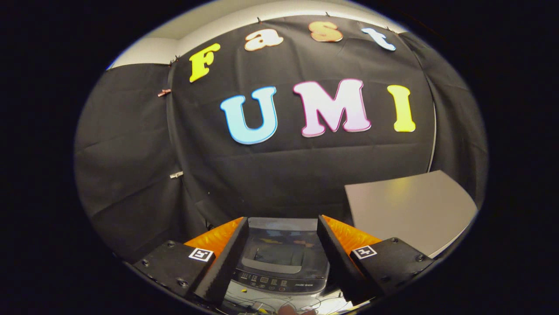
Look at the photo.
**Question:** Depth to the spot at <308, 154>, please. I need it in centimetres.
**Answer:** 70

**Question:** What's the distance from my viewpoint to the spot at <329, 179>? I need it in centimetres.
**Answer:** 72

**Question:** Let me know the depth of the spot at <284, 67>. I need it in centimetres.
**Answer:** 59

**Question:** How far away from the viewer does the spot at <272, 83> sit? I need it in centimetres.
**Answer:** 63

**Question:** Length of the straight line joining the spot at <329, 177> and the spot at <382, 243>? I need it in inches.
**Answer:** 26

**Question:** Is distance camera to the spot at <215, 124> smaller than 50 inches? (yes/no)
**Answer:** Yes.

